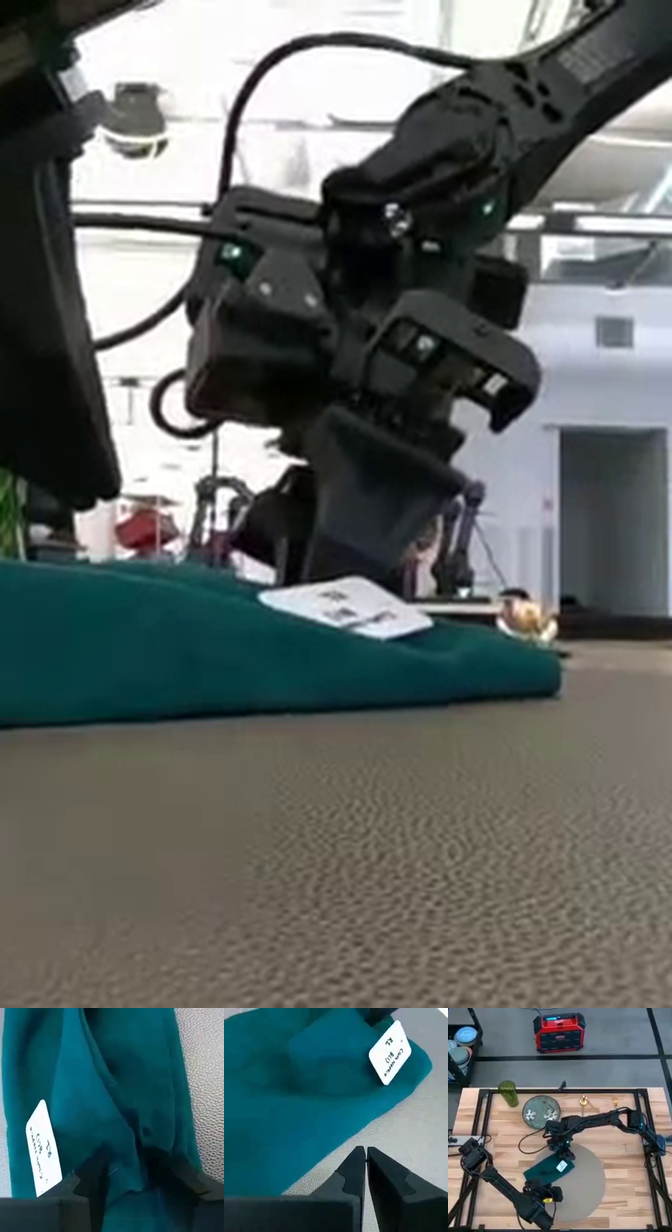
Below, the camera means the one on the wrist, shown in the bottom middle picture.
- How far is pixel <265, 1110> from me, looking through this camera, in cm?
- Depth: 14.0cm.
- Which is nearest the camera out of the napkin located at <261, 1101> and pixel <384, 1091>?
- the napkin located at <261, 1101>
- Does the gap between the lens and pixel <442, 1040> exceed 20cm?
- yes
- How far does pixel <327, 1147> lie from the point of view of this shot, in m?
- The depth is 0.152m.
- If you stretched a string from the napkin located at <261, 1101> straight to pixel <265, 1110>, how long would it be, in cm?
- Roughly 0.8cm in a straight line.
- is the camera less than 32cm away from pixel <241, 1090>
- yes
